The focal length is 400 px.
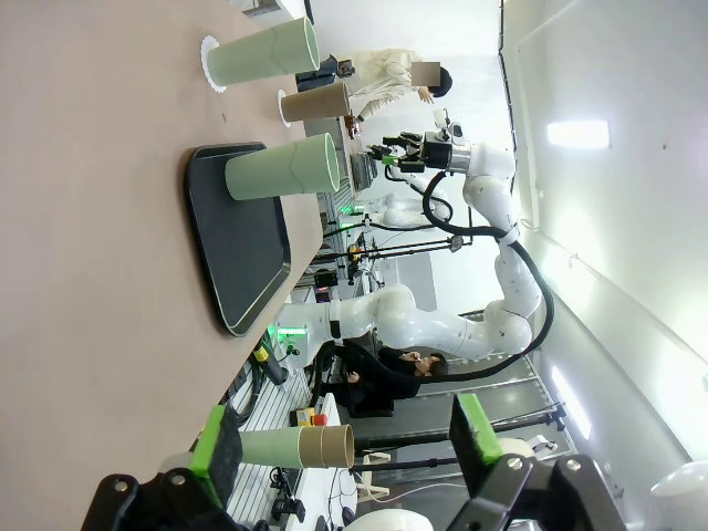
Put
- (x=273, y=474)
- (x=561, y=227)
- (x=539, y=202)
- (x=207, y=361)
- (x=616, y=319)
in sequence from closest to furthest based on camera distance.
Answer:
(x=207, y=361) → (x=273, y=474) → (x=616, y=319) → (x=561, y=227) → (x=539, y=202)

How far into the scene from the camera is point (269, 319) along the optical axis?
67.8cm

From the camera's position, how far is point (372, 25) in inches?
107.76

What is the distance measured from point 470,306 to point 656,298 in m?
1.77

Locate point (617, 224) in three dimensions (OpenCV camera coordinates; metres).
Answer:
(1.957, -0.334, 2.480)

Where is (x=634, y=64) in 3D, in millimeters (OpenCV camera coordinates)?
(1807, -1306, 1852)

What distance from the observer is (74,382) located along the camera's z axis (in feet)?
0.81

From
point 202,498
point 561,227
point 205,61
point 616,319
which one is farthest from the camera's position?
point 561,227

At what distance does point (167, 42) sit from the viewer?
41.3 cm

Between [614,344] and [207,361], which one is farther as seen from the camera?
[614,344]

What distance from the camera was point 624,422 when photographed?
248.9cm

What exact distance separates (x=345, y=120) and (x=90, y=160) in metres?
2.15

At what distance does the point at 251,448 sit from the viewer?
71.5cm

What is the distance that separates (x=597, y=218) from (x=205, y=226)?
312.2cm

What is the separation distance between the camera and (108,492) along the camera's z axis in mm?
81

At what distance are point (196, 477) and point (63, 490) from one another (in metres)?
0.22

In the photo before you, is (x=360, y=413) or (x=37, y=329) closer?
(x=37, y=329)

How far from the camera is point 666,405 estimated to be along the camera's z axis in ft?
6.42

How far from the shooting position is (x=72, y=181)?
0.877 feet

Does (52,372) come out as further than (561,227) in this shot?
No

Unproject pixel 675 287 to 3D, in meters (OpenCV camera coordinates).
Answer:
(2.011, 0.109, 1.905)

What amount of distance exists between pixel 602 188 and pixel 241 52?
2.98 m

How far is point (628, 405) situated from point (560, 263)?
1.52 meters
